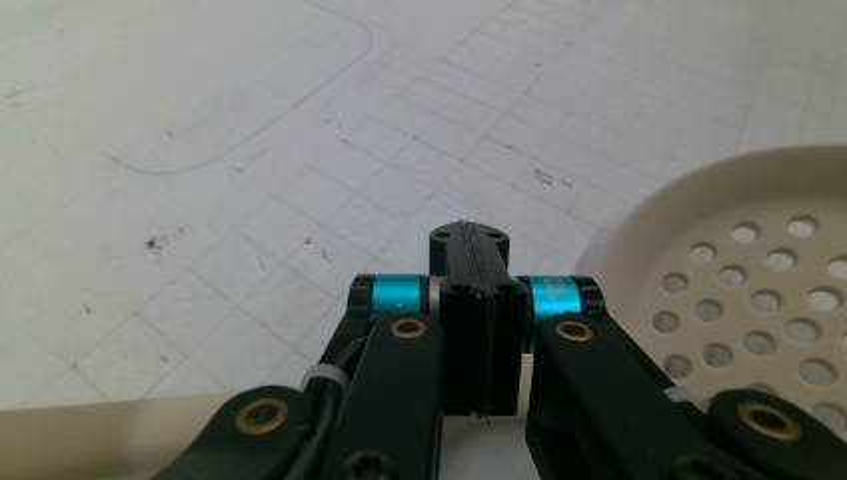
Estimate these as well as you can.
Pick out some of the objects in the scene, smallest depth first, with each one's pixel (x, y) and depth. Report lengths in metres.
beige plastic tray: [136, 439]; 0.102 m
beige perforated plastic basket: [730, 275]; 0.134 m

